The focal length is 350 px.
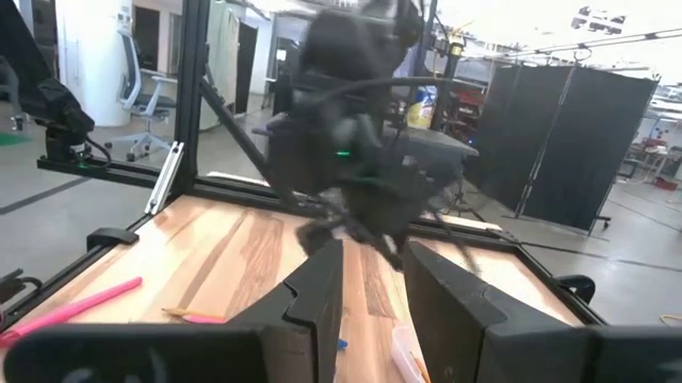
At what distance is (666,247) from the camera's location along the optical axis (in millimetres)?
4149

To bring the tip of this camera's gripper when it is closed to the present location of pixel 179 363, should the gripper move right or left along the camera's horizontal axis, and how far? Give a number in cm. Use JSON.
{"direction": "left", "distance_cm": 2.7}

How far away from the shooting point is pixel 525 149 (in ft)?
12.897

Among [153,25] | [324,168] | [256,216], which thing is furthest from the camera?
[153,25]

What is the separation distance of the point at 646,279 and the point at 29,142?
588.3 cm

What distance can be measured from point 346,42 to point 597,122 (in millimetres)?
4260

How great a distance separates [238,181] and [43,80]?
1.299 feet

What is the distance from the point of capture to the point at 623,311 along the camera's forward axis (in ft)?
8.150

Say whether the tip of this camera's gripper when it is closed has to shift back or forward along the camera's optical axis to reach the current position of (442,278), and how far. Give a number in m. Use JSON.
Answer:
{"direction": "back", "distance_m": 0.031}

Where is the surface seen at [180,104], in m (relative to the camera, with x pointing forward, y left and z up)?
(0.654, 0.304, 0.170)

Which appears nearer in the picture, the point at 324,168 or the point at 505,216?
the point at 324,168

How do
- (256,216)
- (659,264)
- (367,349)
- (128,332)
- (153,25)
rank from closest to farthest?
1. (128,332)
2. (367,349)
3. (256,216)
4. (659,264)
5. (153,25)

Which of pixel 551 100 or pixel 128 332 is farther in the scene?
pixel 551 100

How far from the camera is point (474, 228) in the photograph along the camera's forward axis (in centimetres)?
83.3

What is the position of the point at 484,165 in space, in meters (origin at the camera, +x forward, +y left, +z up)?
(4.580, -1.899, 0.380)

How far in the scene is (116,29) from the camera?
11.651ft

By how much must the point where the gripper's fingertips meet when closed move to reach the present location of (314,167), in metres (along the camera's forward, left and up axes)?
(0.160, 0.031, 0.039)

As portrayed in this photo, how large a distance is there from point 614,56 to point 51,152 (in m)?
5.609

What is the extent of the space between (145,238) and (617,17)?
5.619 metres

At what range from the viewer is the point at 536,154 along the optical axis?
12.431 feet

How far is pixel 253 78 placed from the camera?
4600 millimetres

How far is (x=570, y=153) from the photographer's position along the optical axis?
368.9cm

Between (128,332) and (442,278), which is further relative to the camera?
(442,278)

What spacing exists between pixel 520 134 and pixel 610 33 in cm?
180.4

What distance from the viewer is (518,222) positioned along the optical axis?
12.775 feet

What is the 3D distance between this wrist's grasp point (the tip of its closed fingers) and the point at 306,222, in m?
0.599

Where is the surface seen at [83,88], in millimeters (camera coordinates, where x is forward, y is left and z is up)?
(3517, 2641, 1081)
